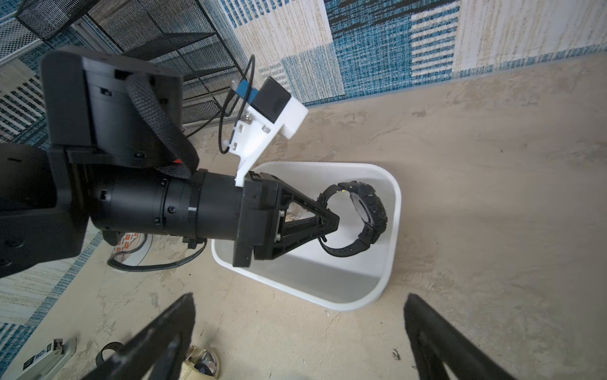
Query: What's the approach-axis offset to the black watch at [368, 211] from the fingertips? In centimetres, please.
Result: 12.7 cm
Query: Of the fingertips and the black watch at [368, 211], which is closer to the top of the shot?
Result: the black watch at [368, 211]
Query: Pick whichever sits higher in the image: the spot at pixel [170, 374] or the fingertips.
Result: the fingertips
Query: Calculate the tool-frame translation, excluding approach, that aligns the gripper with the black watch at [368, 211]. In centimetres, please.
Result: 7.0 cm right, then 3.1 cm down
